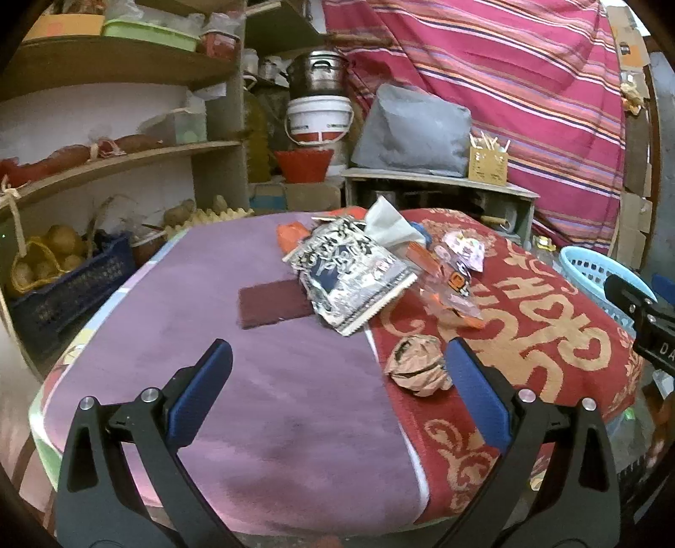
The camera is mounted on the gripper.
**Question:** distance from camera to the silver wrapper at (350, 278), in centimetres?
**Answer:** 24.7 cm

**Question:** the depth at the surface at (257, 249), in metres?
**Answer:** 0.423 m

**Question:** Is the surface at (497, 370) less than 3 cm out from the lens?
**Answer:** No

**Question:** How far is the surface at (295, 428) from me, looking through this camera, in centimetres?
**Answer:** 14.7 cm

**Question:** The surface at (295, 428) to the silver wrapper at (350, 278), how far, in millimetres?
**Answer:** 144 mm

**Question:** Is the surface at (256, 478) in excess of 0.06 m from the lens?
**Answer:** Yes

